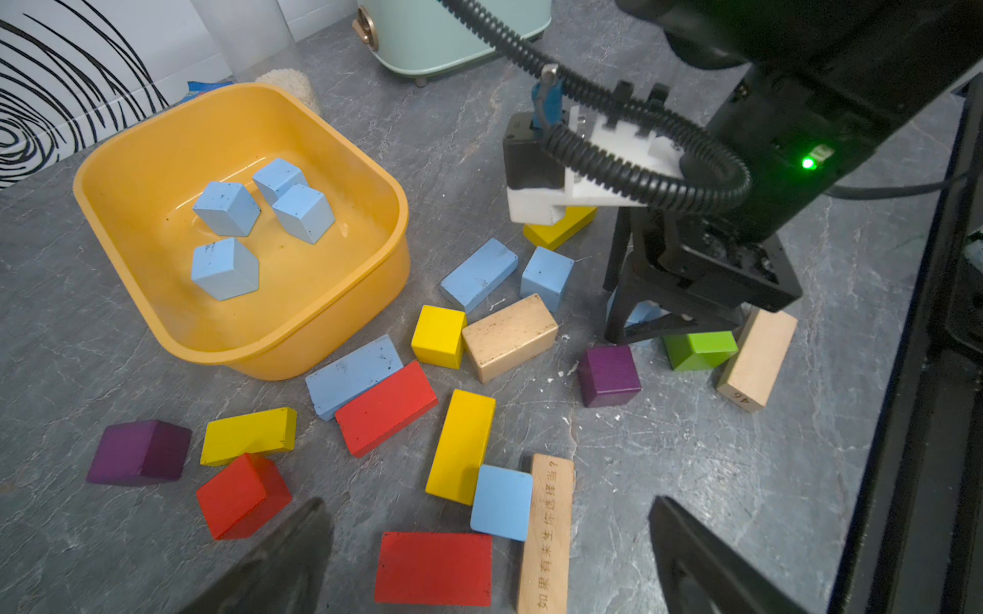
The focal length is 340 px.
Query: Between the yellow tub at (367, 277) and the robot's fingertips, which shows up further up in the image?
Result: the yellow tub at (367, 277)
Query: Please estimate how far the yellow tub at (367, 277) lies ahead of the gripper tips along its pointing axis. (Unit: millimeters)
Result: ~141 mm
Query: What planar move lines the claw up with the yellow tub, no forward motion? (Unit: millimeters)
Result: 77 mm to the left, 7 mm up
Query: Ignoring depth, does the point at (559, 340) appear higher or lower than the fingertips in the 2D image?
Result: higher
